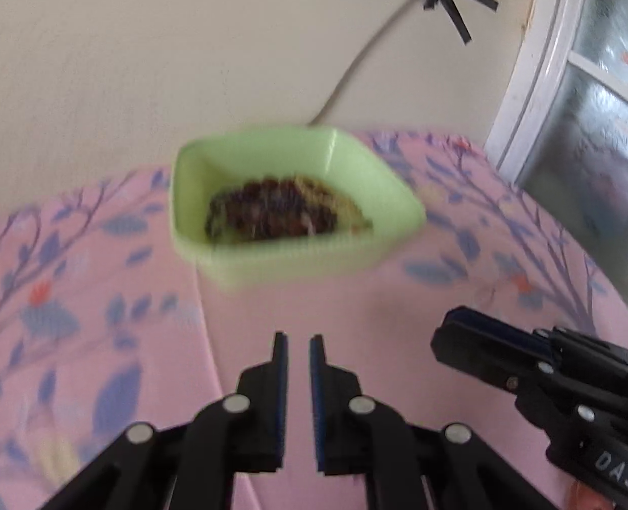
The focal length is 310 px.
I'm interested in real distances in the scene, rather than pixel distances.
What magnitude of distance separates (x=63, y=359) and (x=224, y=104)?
0.274 meters

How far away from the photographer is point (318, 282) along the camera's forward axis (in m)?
0.225

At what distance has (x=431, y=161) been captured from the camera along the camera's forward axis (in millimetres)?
406

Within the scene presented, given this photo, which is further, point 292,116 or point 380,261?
point 292,116

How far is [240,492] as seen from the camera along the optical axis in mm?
121

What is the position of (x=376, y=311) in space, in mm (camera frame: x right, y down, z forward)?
(44, 39, 214)

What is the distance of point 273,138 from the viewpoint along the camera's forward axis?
0.963 feet

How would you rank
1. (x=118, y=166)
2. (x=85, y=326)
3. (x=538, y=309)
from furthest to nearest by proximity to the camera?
1. (x=118, y=166)
2. (x=538, y=309)
3. (x=85, y=326)

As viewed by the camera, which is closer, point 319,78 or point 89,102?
point 89,102

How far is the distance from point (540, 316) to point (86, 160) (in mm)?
469

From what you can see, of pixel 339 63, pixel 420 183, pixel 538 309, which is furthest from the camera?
pixel 420 183

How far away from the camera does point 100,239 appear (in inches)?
9.03

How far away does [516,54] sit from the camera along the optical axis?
376mm

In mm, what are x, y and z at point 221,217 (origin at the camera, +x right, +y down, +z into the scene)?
(-76, -31, 249)

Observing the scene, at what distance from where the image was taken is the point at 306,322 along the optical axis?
0.201 metres

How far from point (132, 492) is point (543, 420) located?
11.4 cm

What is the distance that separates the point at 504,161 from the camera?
501 mm

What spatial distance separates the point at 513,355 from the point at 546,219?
382 mm

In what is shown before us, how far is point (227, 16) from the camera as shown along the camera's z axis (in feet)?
0.711

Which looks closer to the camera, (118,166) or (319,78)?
(118,166)

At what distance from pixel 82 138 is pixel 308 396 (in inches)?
12.08

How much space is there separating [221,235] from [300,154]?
0.411 ft

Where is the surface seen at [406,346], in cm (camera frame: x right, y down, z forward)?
(6.2, 6.0, 19.7)
